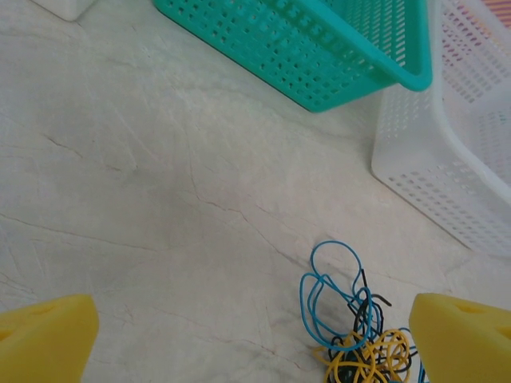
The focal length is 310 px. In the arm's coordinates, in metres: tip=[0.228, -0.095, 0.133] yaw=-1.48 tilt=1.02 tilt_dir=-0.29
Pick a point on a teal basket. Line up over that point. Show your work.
Teal basket: pixel (325, 52)
Going straight down, the gripper lands at: (148, 327)
Offset right in the picture ≈ 0.084 m
Offset up in the picture ≈ 0.191 m
Picture right, in the arm's axes = (cos(yaw), sin(yaw)) = (cos(-1.48), sin(-1.48)) = (0.091, -0.996)
Picture up, in the arm's axes = (-sin(yaw), cos(yaw)) = (0.996, 0.091)
Move = offset right × picture right + offset up × picture up = 0.084 × (0.091, -0.996) + 0.191 × (0.996, 0.091) = (0.198, -0.066) m
New position = tip + move = (0.228, -0.095) + (0.198, -0.066) = (0.426, -0.161) m
Length of the move = √(0.198² + (-0.066)²) = 0.209 m
Lined up before the move (within 0.02 m)? 0.209 ≥ 0.02, so no
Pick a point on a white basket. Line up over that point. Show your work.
White basket: pixel (442, 155)
Going straight down, the gripper lands at: (148, 327)
Offset right in the picture ≈ 0.194 m
Offset up in the picture ≈ 0.129 m
Picture right, in the arm's axes = (cos(yaw), sin(yaw)) = (cos(-1.48), sin(-1.48)) = (0.091, -0.996)
Picture up, in the arm's axes = (-sin(yaw), cos(yaw)) = (0.996, 0.091)
Move = offset right × picture right + offset up × picture up = 0.194 × (0.091, -0.996) + 0.129 × (0.996, 0.091) = (0.146, -0.181) m
New position = tip + move = (0.228, -0.095) + (0.146, -0.181) = (0.374, -0.276) m
Length of the move = √(0.146² + (-0.181)²) = 0.233 m
Lined up before the move (within 0.02 m)? 0.233 ≥ 0.02, so no
